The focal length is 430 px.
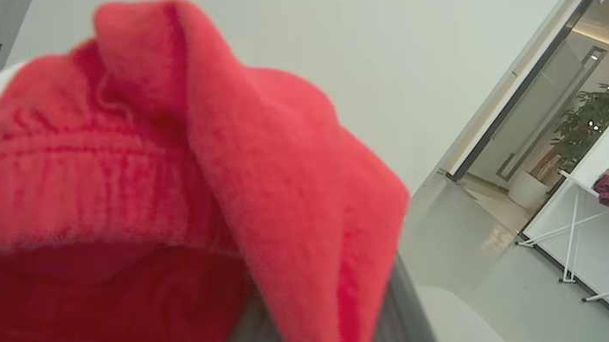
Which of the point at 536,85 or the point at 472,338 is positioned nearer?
the point at 472,338

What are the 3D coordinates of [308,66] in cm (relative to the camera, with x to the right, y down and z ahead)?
(0.8, -19.0, 76.2)

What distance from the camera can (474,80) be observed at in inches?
41.39

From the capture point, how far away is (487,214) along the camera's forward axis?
417.9 centimetres

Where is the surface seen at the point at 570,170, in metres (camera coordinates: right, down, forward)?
(2.503, -0.002, 3.926)

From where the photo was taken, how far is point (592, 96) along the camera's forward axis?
3.880 metres

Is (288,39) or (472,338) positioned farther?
(472,338)

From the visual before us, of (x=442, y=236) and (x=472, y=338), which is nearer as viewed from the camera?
(x=472, y=338)

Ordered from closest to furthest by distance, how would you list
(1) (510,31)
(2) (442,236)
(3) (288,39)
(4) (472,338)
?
(3) (288,39) < (4) (472,338) < (1) (510,31) < (2) (442,236)

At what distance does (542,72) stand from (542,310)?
95.16 inches

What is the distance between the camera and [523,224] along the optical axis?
4224 millimetres

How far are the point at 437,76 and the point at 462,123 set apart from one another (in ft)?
0.722

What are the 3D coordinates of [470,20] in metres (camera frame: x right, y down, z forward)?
(0.367, -0.333, 0.907)

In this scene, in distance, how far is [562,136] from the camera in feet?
13.214

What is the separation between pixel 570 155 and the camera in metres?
3.999

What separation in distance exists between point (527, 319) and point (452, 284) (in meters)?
0.565

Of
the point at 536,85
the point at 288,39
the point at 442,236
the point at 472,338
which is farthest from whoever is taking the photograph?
the point at 536,85

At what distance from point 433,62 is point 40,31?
74.6 centimetres

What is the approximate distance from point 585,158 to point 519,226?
0.902 metres

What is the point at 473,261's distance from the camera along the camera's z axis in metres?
3.005

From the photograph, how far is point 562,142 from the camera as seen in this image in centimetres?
402.6

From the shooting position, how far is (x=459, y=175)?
14.579ft

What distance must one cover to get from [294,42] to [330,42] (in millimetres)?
76
